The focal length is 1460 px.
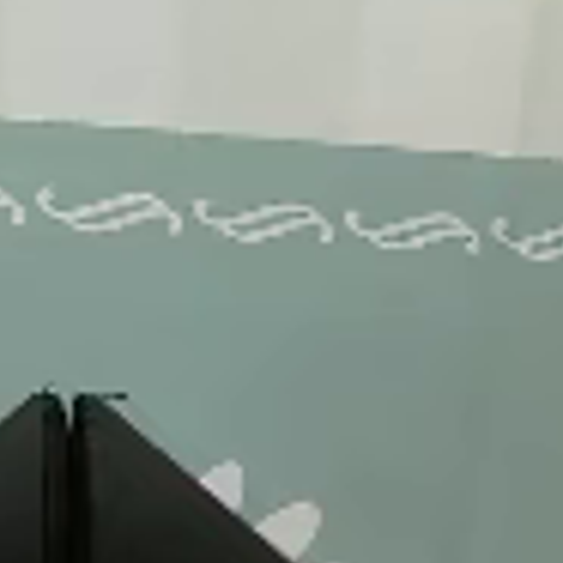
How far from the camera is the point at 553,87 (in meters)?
0.34

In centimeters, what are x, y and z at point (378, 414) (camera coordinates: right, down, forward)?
(2.2, 3.1, 34.7)

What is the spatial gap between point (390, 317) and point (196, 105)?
68 millimetres

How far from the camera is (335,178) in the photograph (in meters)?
0.33

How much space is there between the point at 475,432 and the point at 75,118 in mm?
123

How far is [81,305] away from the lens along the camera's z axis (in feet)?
1.05

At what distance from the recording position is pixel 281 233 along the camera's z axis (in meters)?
0.33

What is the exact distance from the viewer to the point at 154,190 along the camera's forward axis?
0.32 metres

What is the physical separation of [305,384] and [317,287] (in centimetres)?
2.3

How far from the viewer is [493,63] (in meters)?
0.33

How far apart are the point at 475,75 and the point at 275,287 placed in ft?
0.21

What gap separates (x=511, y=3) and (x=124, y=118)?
9.1 cm

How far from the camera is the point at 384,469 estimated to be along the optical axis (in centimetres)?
35.1

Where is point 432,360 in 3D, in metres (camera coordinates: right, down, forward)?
(0.035, 0.018, 0.348)

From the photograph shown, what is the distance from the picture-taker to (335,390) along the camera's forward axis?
1.125 ft

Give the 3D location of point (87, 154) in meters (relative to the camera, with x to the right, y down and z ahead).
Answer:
(-0.042, -0.028, 0.313)

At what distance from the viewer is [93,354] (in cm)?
32.4

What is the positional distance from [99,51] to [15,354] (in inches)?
2.74
